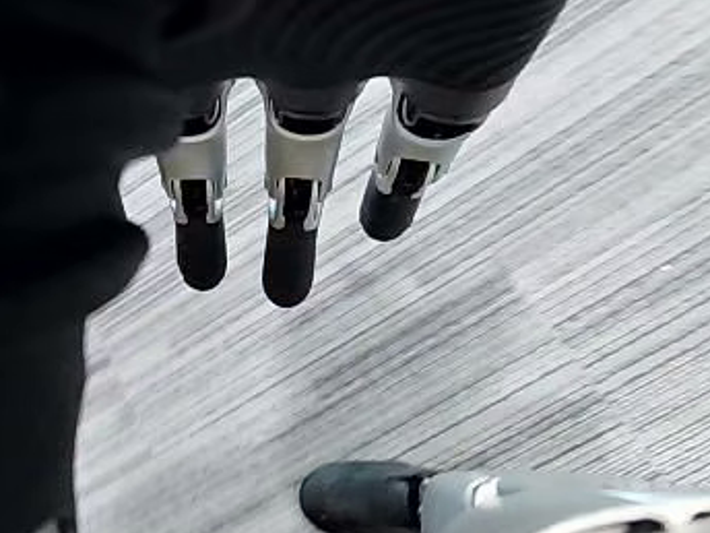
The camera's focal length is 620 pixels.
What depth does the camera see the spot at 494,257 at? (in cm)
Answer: 59
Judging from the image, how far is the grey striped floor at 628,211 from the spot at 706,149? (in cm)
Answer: 8
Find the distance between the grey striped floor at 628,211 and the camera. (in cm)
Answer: 59
